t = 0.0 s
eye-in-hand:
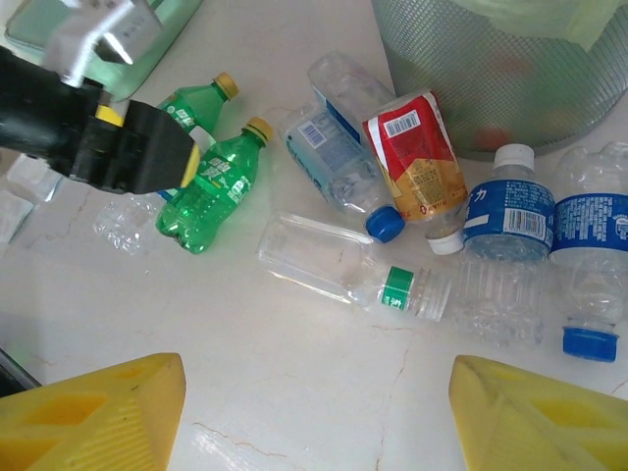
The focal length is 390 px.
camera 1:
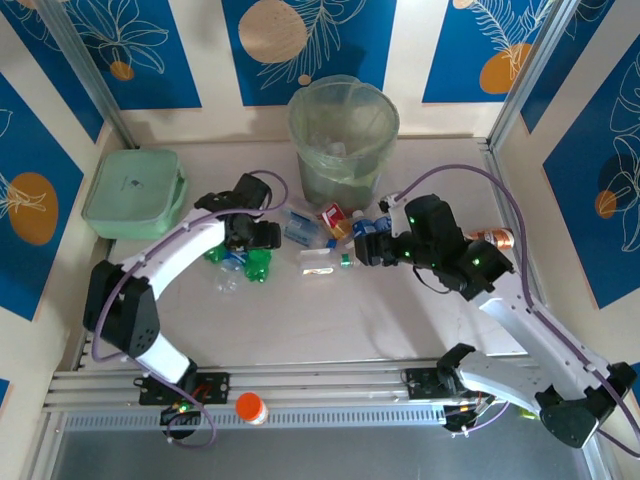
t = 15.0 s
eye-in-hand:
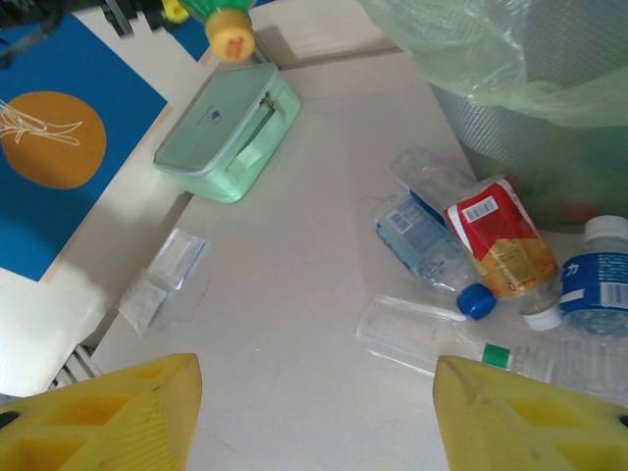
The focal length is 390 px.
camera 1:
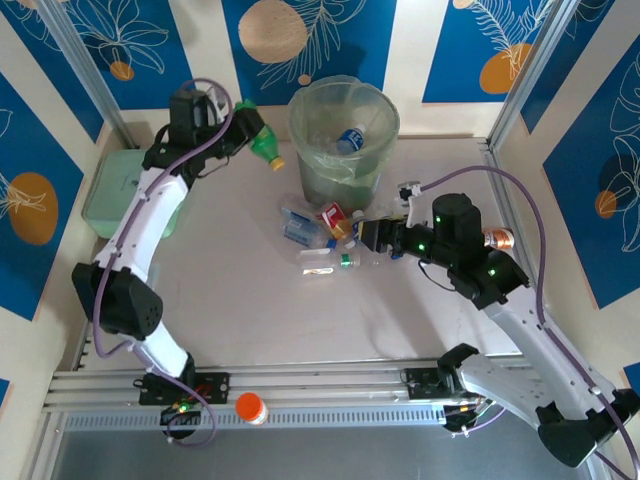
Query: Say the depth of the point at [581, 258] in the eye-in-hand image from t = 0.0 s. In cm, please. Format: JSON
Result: {"answer_cm": 26.8}
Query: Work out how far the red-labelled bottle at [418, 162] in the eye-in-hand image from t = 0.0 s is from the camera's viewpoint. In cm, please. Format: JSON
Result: {"answer_cm": 28.9}
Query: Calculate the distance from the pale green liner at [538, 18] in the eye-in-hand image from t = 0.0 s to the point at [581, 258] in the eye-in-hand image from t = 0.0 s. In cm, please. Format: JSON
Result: {"answer_cm": 16.3}
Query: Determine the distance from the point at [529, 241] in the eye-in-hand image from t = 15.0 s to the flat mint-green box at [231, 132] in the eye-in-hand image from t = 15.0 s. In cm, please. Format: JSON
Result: {"answer_cm": 49.2}
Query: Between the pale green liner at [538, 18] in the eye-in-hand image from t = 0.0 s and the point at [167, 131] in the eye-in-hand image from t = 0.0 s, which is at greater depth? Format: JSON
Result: {"answer": "point at [167, 131] in the eye-in-hand image from t = 0.0 s"}
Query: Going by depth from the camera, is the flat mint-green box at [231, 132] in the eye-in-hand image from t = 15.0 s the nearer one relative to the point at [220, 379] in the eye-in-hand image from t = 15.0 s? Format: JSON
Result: {"answer": false}
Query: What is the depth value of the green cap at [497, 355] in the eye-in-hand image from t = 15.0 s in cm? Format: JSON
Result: {"answer_cm": 30.8}
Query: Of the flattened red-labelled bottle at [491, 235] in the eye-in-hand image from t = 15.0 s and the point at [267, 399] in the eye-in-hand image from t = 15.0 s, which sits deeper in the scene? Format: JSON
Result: {"answer": "point at [267, 399] in the eye-in-hand image from t = 15.0 s"}
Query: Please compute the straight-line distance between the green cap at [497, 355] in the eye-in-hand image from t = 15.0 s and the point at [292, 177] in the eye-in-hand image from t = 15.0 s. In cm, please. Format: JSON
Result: {"answer_cm": 42.5}
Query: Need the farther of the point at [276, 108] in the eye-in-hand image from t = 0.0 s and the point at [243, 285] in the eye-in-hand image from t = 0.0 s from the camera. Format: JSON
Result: {"answer": "point at [276, 108] in the eye-in-hand image from t = 0.0 s"}
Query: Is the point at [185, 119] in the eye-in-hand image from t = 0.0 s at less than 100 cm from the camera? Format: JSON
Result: {"answer": true}
